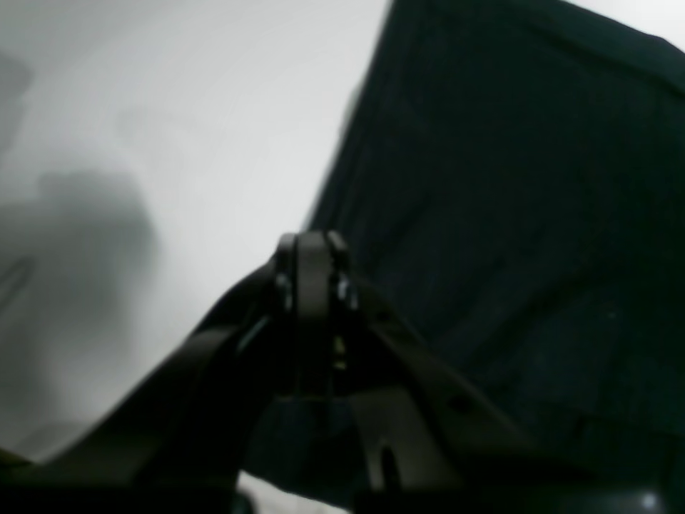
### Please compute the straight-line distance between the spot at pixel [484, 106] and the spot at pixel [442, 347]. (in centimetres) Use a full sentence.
The actual distance between the spot at pixel [484, 106] and the spot at pixel [442, 347] is close to 16.1 cm.

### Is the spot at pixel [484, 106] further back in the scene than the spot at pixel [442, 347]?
Yes

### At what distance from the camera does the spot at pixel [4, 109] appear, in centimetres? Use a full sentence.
The spot at pixel [4, 109] is at a depth of 24.0 cm.

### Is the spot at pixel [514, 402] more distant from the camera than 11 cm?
Yes

